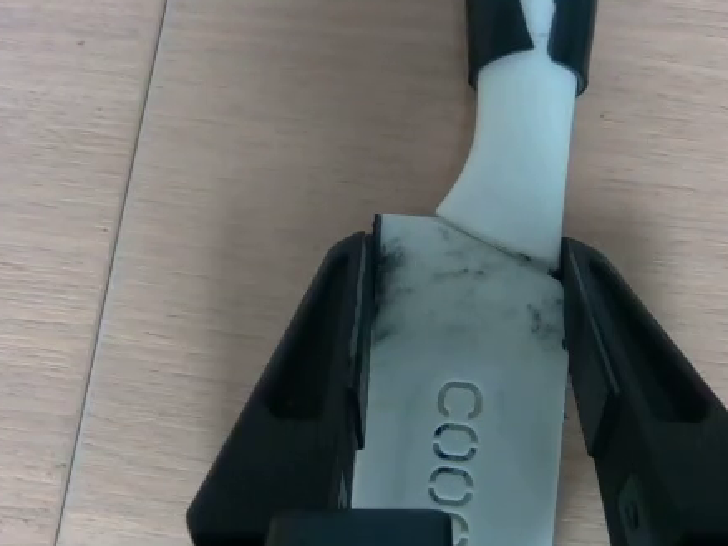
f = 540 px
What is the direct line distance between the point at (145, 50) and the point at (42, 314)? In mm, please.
80 mm.

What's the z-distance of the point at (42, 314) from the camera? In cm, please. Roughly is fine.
16 cm.

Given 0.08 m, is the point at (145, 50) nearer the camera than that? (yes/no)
No.

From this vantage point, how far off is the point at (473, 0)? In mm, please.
145 mm.

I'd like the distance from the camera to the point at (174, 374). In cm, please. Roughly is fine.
16 cm.

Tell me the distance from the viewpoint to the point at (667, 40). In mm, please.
148 mm.

